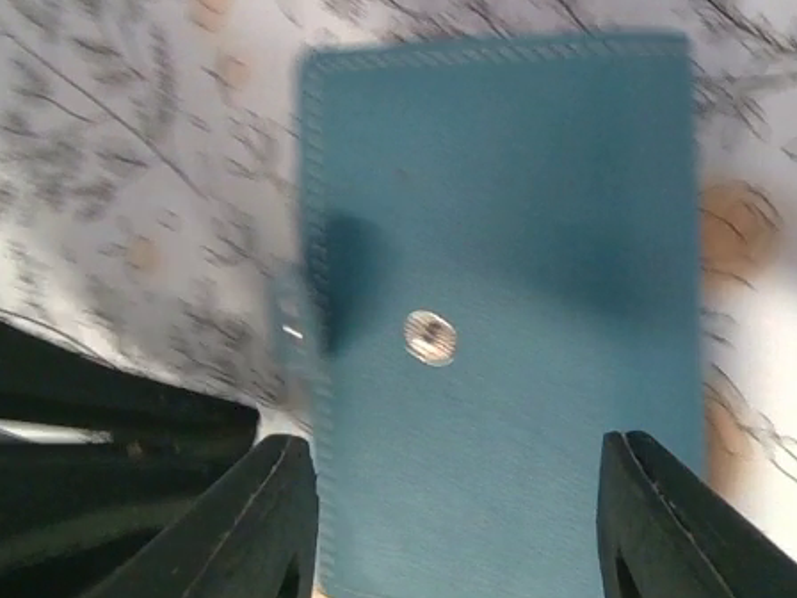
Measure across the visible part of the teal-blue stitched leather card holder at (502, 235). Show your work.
True span ≈ 6.7 cm
Edges: (321, 335), (698, 325)
Span in pixels = sqrt((698 - 321)^2 + (335 - 325)^2) = 377 px
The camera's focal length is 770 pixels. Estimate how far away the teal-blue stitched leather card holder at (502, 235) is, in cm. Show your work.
Depth = focal length * true span / span in pixels = 770 * 6.7 / 377 = 13.7 cm
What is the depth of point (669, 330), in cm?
12.8
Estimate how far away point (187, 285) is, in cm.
19.2
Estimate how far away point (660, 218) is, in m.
0.13
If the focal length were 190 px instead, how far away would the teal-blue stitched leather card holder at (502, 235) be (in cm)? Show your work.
Depth = focal length * true span / span in pixels = 190 * 6.7 / 377 = 3.4 cm
